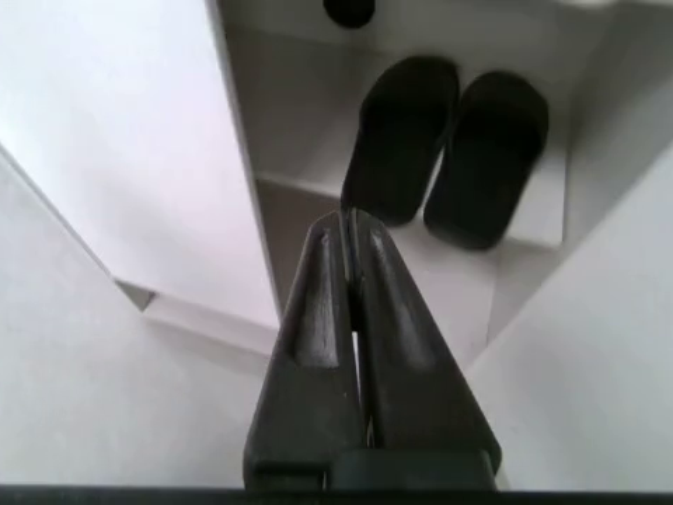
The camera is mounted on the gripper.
[request] Give the depth of point (487, 180) relative to the camera. Reply in plain English.
[reply] Looking through the camera, point (487, 180) is about 408 millimeters away.
[request] Tell me how far into the scene point (476, 195) sits, measured from the camera. Reply in plain English.
[reply] Point (476, 195) sits 405 millimeters from the camera.
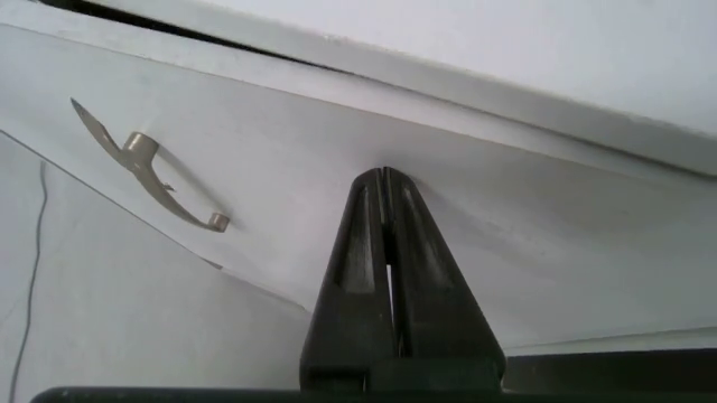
[request] Give the depth of point (229, 284) relative to the camera. Reply in plain English.
[reply] Looking through the camera, point (229, 284) is about 953 millimeters away.
[request] Tell me how far into the scene point (298, 316) sits, measured from the camera. Reply in plain English.
[reply] Point (298, 316) sits 925 millimeters from the camera.
